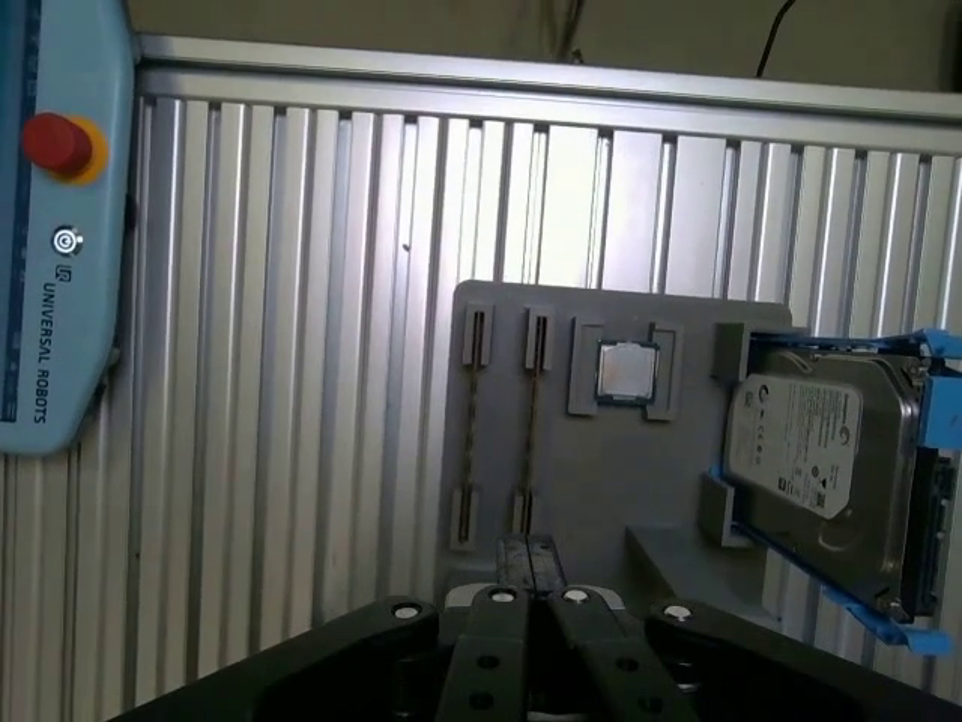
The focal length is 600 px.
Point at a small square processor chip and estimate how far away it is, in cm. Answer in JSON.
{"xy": [624, 372], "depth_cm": 35.0}
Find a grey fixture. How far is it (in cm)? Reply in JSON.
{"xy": [603, 495], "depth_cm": 36.6}
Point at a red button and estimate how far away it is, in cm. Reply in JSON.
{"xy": [56, 145], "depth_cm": 30.3}
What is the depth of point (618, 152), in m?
0.360
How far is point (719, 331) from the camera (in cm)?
35.5
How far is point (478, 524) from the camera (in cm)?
36.7
